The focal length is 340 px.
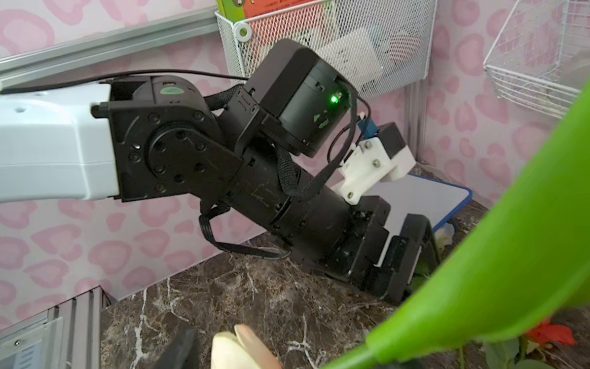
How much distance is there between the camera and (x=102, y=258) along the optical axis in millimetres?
616

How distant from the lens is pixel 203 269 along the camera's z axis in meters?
0.637

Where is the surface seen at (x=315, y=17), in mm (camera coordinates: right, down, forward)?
(30, -240, 508)

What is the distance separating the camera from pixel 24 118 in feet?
0.537

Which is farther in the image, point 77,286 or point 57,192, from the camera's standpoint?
point 77,286

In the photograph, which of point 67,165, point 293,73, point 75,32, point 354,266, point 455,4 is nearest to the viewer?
point 67,165

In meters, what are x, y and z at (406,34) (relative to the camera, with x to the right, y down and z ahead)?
(0.183, -0.233, 0.558)

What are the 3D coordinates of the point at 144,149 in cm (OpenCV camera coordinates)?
(-8.7, -1.9, 19.2)

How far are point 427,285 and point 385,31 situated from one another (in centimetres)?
54.4

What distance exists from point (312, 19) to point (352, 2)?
0.214ft

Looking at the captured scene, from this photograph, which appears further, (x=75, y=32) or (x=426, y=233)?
(x=75, y=32)

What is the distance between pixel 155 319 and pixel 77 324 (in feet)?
0.464

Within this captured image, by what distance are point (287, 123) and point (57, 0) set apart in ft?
1.329

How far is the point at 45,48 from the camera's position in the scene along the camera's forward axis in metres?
0.428

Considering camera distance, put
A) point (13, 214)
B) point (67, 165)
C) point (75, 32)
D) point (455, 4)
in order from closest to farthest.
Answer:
point (67, 165)
point (75, 32)
point (13, 214)
point (455, 4)

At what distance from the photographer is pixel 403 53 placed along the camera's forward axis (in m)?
0.578

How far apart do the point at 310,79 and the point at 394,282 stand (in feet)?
0.467

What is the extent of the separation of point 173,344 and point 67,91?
0.166 metres

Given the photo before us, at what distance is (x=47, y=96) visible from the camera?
178 millimetres

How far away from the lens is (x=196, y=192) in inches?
8.41

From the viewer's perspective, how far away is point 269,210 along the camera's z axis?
254 mm

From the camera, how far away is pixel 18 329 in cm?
58.2
